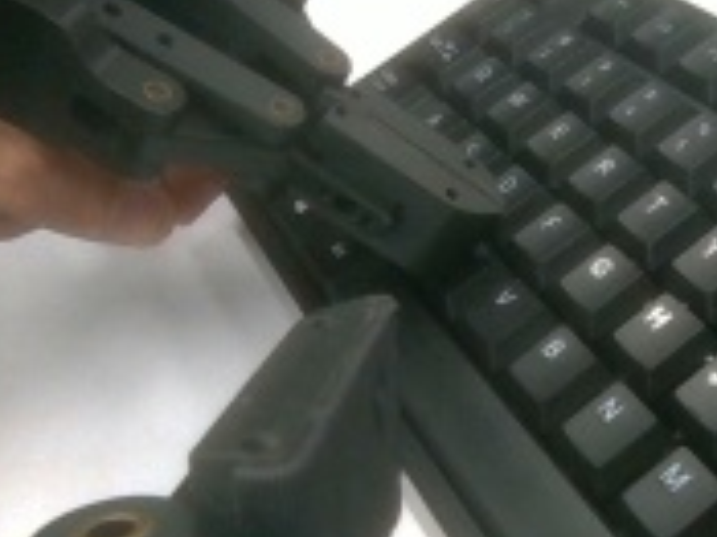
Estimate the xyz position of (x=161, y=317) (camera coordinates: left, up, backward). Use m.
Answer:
(0.053, -0.014, -0.266)

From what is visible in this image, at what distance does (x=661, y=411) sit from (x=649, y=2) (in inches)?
4.86

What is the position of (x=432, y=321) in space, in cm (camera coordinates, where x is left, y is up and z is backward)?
(-1.6, -1.2, -19.4)

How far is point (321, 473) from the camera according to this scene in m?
0.07

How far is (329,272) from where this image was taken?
0.723 feet

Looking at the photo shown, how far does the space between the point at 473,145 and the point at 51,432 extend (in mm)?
134

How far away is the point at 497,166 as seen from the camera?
0.21 metres

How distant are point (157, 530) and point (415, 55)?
213 mm

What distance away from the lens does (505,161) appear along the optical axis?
21.4 cm

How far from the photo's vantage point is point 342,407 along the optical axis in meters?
0.08

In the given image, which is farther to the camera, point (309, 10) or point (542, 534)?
point (309, 10)

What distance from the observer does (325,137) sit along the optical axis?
190mm

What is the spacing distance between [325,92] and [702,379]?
100mm

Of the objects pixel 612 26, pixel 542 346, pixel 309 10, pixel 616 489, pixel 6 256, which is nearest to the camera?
pixel 616 489

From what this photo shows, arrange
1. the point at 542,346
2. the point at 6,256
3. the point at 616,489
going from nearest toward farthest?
1. the point at 616,489
2. the point at 542,346
3. the point at 6,256

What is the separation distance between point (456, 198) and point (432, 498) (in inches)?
2.48

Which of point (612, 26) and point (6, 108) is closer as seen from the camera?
point (6, 108)

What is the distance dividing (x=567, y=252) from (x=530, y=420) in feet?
0.13

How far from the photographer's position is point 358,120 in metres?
0.20

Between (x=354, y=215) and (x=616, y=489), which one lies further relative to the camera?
(x=354, y=215)

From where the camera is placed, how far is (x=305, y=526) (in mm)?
71

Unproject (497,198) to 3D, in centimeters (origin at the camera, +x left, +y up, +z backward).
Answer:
(-3.1, 1.6, -19.8)

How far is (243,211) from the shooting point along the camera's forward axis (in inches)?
10.14
